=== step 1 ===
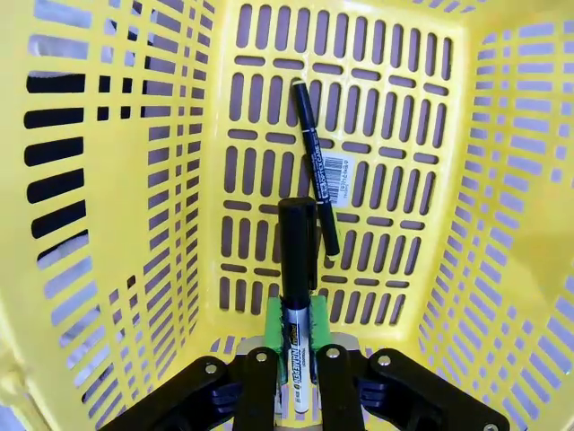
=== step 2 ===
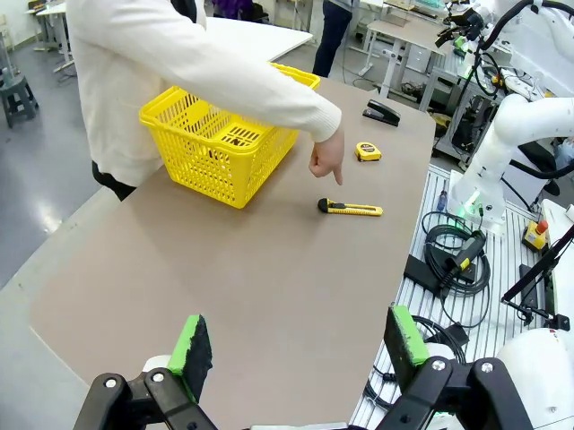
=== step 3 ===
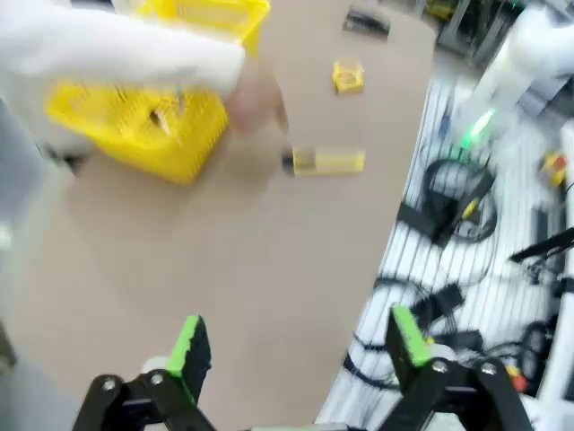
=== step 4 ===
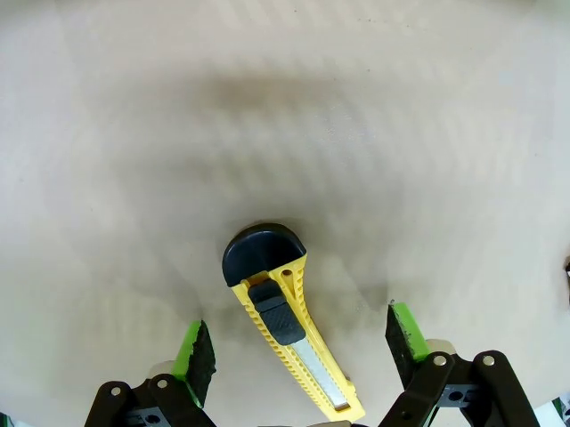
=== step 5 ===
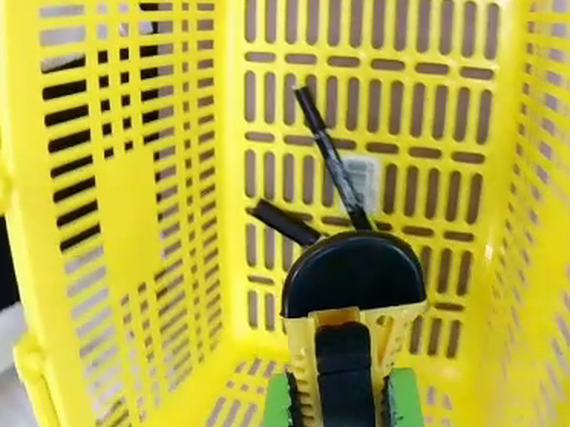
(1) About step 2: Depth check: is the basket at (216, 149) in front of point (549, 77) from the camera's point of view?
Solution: yes
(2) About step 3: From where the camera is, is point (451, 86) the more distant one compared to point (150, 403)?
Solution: yes
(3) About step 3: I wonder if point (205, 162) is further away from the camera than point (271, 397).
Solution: yes
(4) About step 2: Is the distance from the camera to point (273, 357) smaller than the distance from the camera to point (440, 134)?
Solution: yes
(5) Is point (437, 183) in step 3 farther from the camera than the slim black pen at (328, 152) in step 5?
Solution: yes
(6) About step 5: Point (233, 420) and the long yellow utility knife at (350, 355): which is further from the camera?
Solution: point (233, 420)
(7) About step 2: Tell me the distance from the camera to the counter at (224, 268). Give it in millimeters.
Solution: about 579 mm
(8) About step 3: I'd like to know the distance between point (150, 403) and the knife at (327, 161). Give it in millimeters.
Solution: about 514 mm
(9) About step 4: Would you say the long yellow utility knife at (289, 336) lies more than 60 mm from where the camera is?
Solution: yes
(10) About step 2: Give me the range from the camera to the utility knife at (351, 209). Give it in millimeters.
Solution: about 690 mm
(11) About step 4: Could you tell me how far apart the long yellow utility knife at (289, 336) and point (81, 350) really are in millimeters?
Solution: about 131 mm
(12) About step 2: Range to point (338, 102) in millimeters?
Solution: about 1019 mm
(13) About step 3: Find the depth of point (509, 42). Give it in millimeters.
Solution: about 517 mm
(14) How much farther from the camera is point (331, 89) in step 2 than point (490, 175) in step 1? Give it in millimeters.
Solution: 894 mm
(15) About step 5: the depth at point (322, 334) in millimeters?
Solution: about 132 mm
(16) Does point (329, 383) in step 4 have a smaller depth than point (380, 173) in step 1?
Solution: yes
